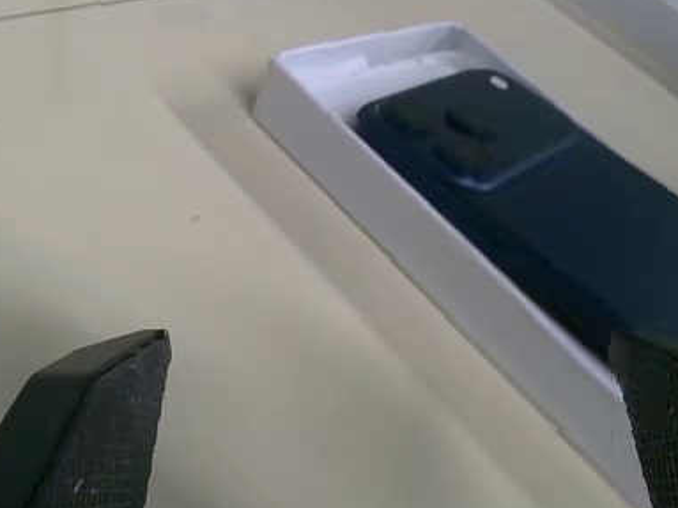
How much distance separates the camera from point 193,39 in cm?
22.1

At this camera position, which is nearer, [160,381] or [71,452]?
[71,452]

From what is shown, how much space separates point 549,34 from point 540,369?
0.731 ft

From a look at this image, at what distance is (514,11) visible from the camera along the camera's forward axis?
34.1cm

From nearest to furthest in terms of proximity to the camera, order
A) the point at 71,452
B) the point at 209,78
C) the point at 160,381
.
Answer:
the point at 71,452 < the point at 160,381 < the point at 209,78

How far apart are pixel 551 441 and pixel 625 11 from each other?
0.27 m

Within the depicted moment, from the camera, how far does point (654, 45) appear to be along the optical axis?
1.165 ft

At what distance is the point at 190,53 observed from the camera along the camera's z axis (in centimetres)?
21.5

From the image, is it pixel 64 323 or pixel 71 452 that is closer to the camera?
pixel 71 452

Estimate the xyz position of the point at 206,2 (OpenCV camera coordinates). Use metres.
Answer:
(-0.045, -0.085, 0.238)

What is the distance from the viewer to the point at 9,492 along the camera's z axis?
0.195 ft

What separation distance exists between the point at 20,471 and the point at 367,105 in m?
0.15

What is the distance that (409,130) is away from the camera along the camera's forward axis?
189 millimetres

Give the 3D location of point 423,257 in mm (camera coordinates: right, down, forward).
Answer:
(22, 1, 179)

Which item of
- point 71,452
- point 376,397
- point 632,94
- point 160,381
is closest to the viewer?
point 71,452

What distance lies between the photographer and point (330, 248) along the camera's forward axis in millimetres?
181

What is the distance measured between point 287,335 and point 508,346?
0.06 meters

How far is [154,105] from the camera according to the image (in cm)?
19.2

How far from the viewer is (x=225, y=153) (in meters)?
0.19

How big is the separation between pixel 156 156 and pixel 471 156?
8.2cm

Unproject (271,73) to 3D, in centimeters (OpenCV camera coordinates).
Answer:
(-1.9, -5.0, 19.5)

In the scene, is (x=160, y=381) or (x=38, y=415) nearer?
(x=38, y=415)

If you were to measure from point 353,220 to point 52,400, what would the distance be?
12.8 centimetres
